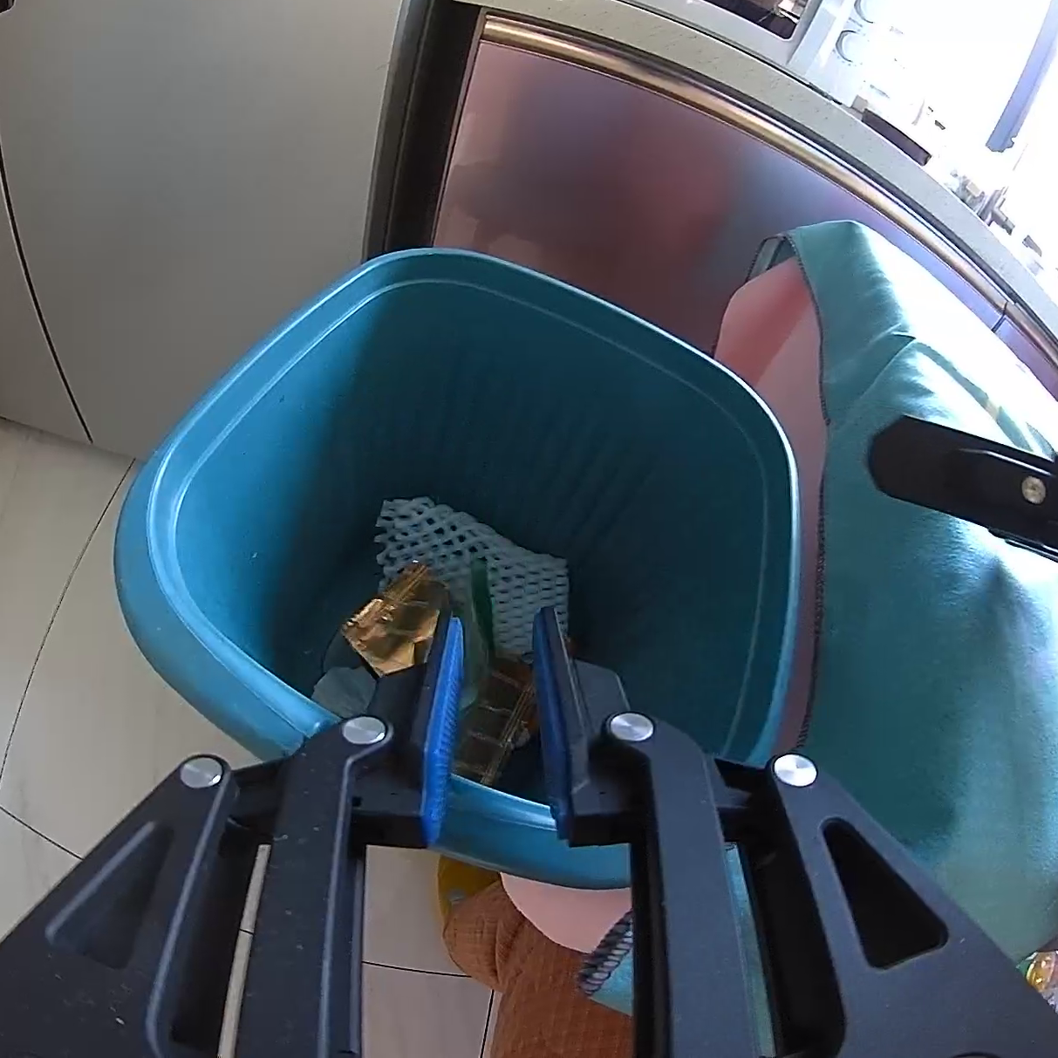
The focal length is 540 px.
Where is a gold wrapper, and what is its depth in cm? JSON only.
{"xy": [396, 622], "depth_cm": 27.6}
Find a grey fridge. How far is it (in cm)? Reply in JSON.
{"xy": [144, 143], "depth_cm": 36.4}
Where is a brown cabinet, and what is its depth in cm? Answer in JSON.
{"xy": [623, 188], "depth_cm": 47.2}
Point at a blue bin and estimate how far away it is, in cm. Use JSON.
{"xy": [215, 466], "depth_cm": 15.1}
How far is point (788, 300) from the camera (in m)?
0.371
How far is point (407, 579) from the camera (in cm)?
28.8
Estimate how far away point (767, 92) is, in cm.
35.2
